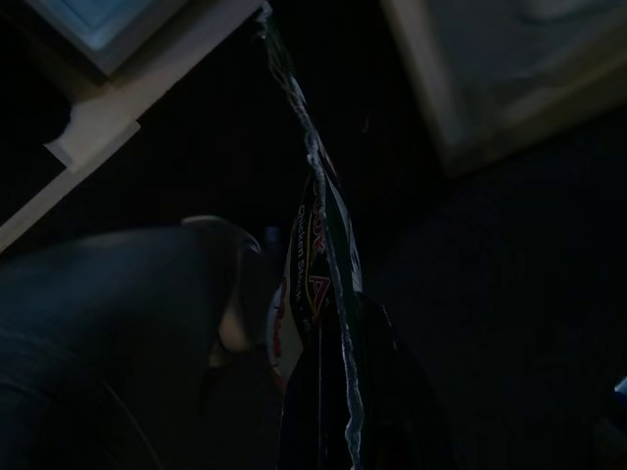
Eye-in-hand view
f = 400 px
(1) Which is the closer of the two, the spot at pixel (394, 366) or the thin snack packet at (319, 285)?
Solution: the spot at pixel (394, 366)
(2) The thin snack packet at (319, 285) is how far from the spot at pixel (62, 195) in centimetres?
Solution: ~65.8 centimeters
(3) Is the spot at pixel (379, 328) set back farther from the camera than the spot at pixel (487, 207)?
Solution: no
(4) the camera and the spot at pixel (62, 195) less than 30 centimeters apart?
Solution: no
